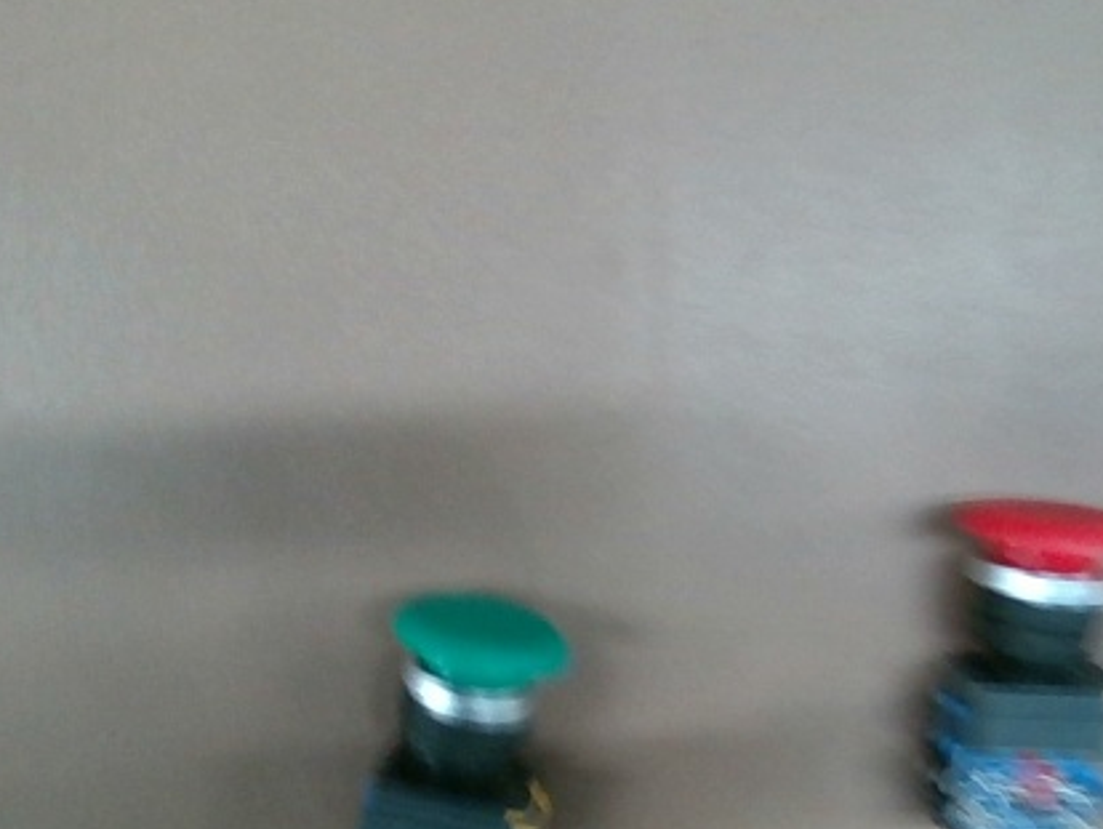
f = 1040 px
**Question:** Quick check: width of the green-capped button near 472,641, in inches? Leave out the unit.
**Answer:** 1.4

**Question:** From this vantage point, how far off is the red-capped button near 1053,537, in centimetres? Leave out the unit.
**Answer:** 21.1

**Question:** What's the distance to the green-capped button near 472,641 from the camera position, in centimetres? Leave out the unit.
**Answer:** 21.7

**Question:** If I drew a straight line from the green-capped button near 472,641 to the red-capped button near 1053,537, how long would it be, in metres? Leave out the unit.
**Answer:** 0.122

